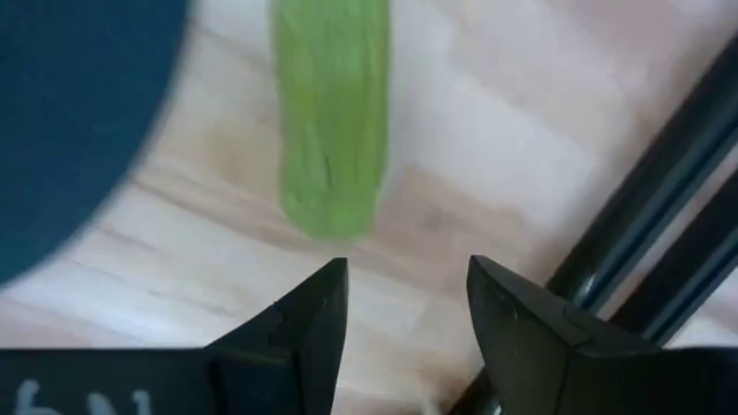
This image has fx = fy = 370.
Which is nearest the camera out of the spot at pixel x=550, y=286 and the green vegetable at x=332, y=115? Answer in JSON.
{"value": "green vegetable at x=332, y=115"}
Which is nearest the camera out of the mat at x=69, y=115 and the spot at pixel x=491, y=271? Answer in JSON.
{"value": "spot at pixel x=491, y=271"}
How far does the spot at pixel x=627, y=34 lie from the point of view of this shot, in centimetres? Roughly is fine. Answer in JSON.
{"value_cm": 17}
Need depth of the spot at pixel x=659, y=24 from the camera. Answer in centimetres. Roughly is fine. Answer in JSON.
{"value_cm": 17}
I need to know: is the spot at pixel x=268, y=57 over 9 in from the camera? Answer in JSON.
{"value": false}
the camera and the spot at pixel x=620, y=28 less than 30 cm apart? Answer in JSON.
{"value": true}
